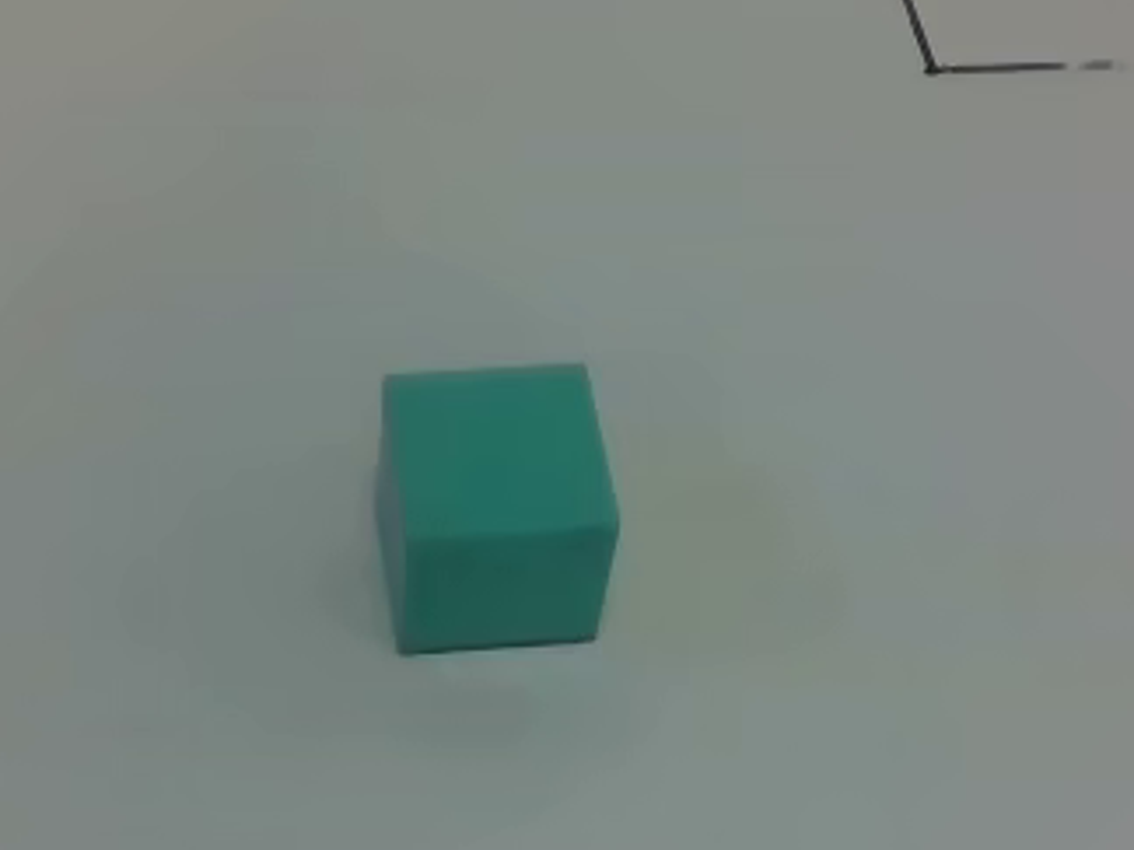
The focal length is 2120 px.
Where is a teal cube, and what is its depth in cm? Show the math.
Pixel: (498, 508)
Opposite edges: (487, 368), (506, 644)
Apparent size = sqrt((506 - 487)**2 + (644 - 368)**2) = 277 px
Actual size ~ 4.7 cm
Depth = focal length * actual size / apparent size = 2120 * 4.7 / 277 = 36.0 cm
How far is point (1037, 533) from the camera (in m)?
0.385
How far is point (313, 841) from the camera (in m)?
0.341
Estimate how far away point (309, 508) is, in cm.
37.8
